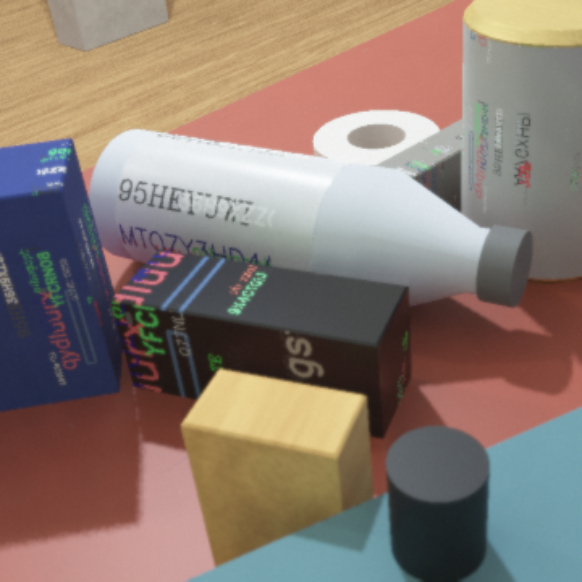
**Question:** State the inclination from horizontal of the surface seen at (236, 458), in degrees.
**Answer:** 90

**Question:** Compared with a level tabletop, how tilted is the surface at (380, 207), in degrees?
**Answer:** 36

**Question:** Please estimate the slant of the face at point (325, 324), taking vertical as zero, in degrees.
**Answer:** 90

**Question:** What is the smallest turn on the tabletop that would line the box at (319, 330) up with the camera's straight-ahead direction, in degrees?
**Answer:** 63

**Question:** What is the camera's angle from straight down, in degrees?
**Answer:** 55

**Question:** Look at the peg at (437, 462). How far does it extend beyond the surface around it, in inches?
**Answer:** 1

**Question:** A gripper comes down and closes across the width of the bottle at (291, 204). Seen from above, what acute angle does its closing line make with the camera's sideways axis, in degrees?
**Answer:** 57

